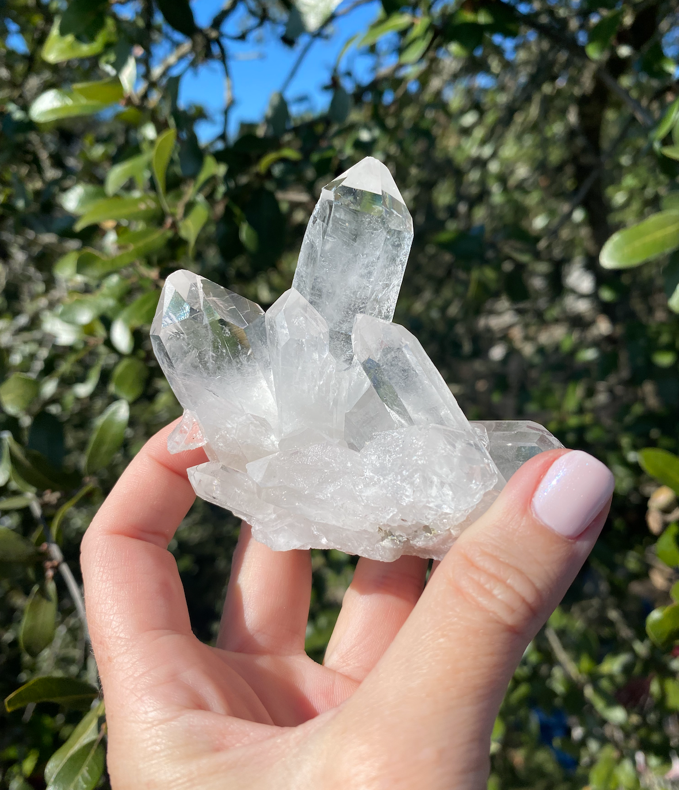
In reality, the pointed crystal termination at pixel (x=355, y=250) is 22 millimeters wide.
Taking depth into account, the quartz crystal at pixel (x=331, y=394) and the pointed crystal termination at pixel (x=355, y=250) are 31 millimeters apart.
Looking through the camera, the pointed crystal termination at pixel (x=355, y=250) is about 153 millimeters away.
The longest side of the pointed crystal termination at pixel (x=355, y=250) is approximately 42 millimeters.
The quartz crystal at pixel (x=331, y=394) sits 157 millimeters from the camera.
